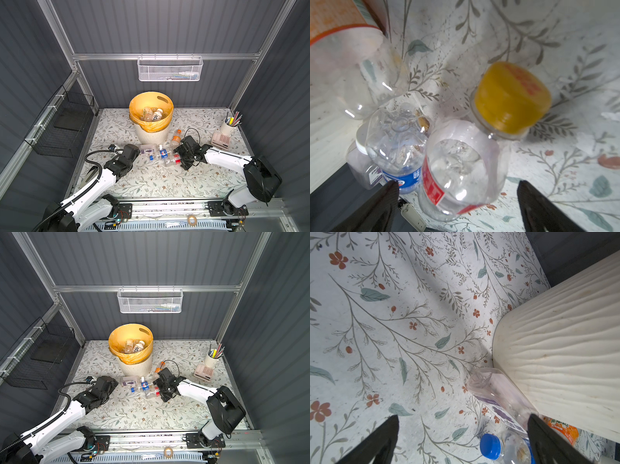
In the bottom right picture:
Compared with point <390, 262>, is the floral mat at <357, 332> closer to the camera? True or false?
True

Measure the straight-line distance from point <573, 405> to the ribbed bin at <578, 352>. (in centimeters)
6.5 cm

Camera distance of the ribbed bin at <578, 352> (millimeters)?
143 mm

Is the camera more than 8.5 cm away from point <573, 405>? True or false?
True

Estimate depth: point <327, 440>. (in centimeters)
13.3 cm

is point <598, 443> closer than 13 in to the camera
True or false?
False

